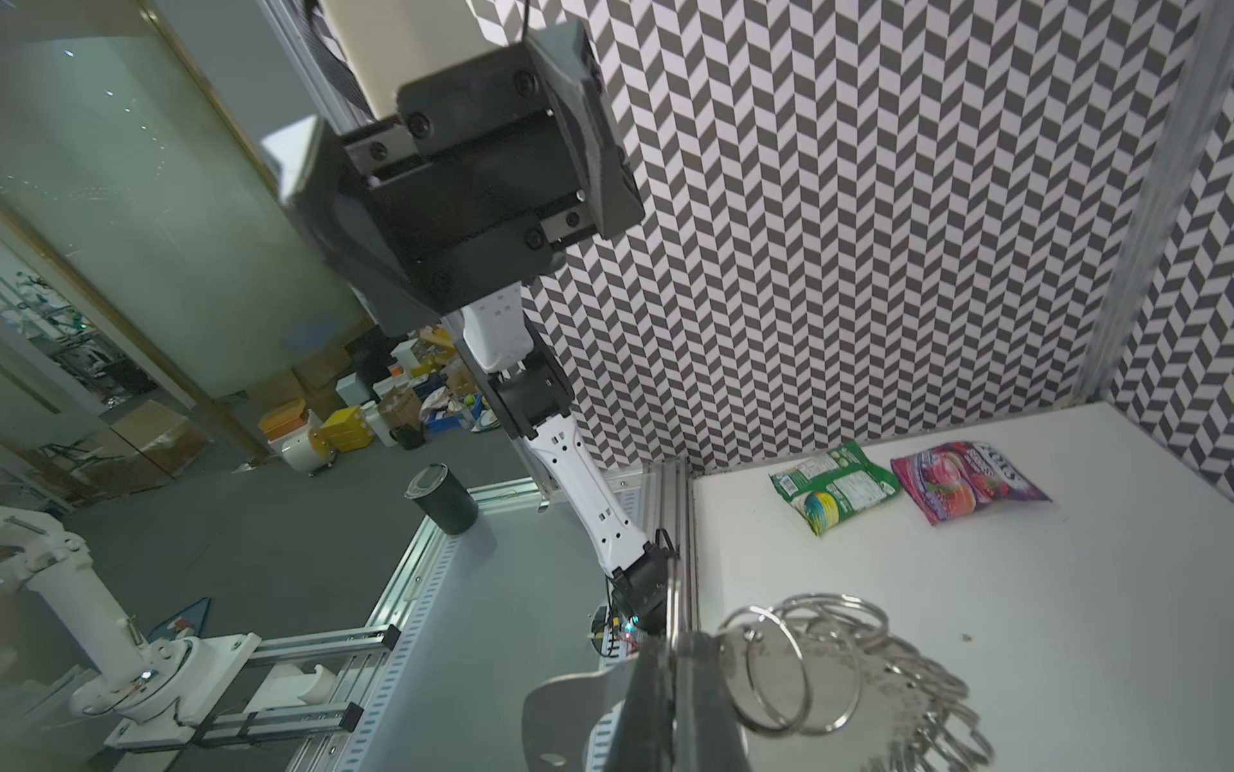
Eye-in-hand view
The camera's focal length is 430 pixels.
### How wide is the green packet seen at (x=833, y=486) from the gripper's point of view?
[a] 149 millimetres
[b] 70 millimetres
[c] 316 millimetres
a

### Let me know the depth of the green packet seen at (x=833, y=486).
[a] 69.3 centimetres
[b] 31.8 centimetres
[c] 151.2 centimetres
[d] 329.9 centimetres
a

